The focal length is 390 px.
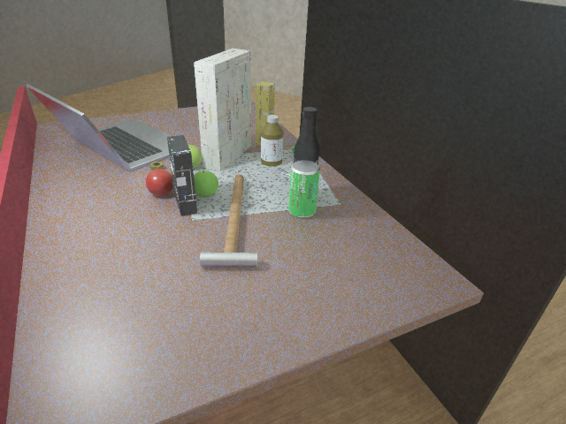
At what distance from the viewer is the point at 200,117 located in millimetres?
1031

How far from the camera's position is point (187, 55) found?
269.8 cm

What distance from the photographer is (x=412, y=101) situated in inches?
44.58

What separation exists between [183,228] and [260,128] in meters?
0.48

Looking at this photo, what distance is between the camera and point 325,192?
102.7 cm

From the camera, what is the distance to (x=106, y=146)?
100.5 cm

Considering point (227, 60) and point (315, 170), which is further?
point (227, 60)

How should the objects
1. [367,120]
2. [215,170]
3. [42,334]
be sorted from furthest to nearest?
1. [367,120]
2. [215,170]
3. [42,334]

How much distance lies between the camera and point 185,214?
911mm

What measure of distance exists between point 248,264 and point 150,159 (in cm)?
53.5

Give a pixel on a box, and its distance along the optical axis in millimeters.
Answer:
(182, 174), 854 millimeters

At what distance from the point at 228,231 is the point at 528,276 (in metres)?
0.70

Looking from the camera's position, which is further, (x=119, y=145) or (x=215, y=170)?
(x=119, y=145)

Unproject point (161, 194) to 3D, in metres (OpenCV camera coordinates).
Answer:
(-0.298, -0.042, 0.962)

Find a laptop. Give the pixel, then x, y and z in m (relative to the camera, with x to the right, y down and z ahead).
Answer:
[121,135], at (-0.511, -0.242, 1.244)

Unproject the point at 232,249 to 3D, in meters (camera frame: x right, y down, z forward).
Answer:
(-0.101, 0.075, 0.779)

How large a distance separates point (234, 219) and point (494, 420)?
109.6 centimetres

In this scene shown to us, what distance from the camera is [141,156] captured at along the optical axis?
1127mm

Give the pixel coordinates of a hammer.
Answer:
(232,237)

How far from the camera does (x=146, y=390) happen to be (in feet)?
1.82
